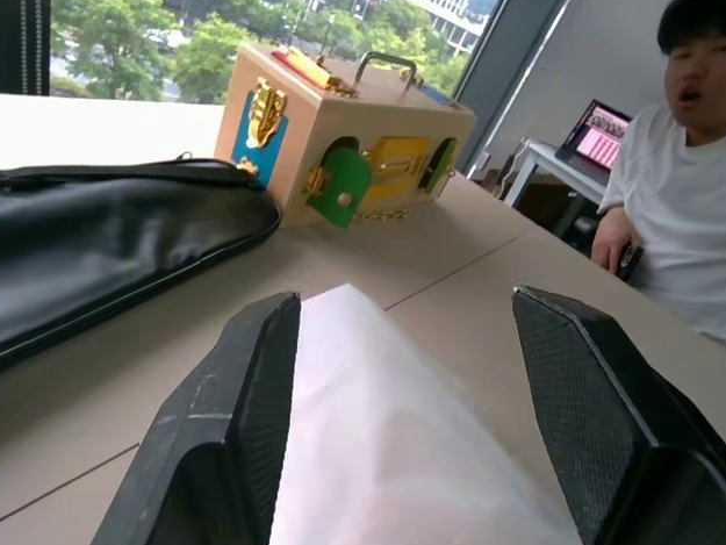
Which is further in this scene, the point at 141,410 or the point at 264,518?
the point at 141,410

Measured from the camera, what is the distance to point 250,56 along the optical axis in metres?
0.413

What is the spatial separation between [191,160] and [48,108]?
0.594 feet

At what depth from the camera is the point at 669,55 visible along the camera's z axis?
856 millimetres

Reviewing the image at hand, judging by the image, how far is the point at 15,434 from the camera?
21.3cm

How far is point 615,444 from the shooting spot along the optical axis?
63 mm

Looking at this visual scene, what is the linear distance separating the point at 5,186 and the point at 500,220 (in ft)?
2.004

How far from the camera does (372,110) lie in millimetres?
424

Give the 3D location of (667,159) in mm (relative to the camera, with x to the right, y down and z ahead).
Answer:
(600, -222, 892)

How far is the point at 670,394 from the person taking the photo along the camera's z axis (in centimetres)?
6.3

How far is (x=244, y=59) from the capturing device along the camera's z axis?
41.8 centimetres

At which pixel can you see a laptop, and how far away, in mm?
(603, 130), 1523 mm

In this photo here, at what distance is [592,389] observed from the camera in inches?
2.74

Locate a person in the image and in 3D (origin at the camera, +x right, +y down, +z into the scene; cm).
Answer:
(688, 216), at (62.9, -10.8, 87.5)

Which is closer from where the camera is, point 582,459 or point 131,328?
point 582,459

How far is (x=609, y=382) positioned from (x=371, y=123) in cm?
40.1

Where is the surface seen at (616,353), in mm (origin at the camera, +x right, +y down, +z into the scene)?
(39, 13, 70)

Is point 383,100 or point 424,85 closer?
point 383,100

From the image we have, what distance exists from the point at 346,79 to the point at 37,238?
301 millimetres
